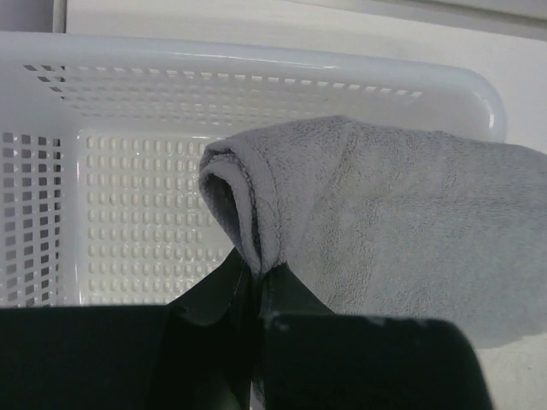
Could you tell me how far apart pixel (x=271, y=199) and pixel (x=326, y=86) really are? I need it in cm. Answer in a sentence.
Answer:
The straight-line distance between pixel (x=271, y=199) and pixel (x=326, y=86) is 12.3 centimeters.
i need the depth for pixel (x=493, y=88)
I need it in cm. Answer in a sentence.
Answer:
From where the picture was taken, pixel (x=493, y=88) is about 20.0 centimeters away.
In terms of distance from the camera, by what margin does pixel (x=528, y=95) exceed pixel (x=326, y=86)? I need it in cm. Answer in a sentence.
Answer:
Measured from the camera, pixel (x=528, y=95) sits behind pixel (x=326, y=86) by 10.6 centimeters.
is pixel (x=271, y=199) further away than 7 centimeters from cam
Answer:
yes
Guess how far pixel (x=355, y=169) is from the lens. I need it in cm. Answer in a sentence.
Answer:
From the viewpoint of this photo, pixel (x=355, y=169) is 16.3 centimeters away.
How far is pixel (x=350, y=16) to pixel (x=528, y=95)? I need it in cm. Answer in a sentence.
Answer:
Measured in 3D, the distance from pixel (x=350, y=16) to pixel (x=528, y=95) is 18.5 centimeters.
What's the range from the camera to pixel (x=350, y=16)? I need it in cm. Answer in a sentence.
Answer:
Measured from the camera, pixel (x=350, y=16) is 29.7 centimeters away.
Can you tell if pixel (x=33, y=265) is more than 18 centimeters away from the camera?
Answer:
yes
